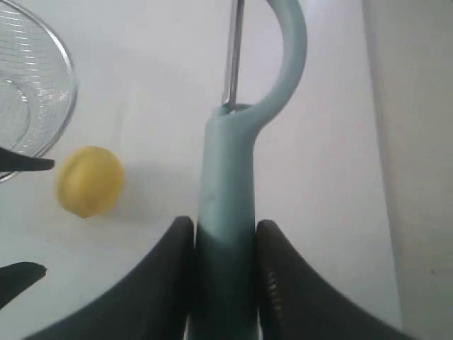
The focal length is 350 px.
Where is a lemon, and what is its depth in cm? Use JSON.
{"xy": [90, 173], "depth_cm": 31.1}
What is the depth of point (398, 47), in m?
0.604
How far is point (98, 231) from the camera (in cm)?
34.8
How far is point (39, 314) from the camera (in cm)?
30.8
